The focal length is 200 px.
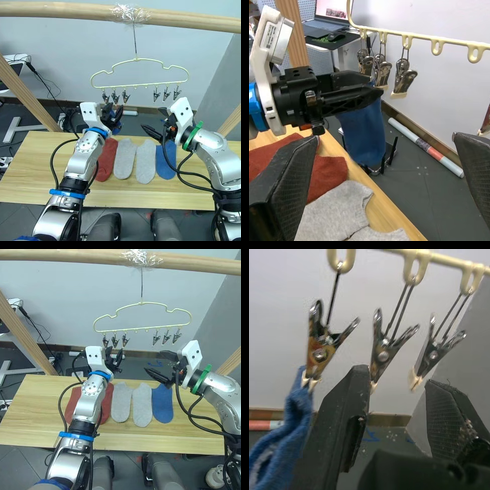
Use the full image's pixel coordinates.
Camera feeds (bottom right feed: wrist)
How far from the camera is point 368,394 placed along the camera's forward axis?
2.99 inches

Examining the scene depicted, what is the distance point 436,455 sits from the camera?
0.078 m

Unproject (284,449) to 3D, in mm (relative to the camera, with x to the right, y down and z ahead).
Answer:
(-45, 42, 107)

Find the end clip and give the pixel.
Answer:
[317, 347]

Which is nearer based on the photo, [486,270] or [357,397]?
[357,397]

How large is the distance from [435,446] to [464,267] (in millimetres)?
169

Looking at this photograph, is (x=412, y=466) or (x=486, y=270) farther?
(x=486, y=270)

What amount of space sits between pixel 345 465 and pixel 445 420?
43 millimetres

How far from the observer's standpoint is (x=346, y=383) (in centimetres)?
8.2

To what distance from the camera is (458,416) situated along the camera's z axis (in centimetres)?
7.0

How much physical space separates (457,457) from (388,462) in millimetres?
31

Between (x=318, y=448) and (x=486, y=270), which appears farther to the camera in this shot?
(x=486, y=270)

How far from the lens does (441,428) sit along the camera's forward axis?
0.264 ft

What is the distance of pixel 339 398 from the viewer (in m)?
0.074

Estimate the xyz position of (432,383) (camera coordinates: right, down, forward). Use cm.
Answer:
(3.2, 0.7, 9.8)

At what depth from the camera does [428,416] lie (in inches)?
3.77

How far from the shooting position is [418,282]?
185mm

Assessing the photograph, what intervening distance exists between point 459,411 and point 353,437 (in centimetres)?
4.0
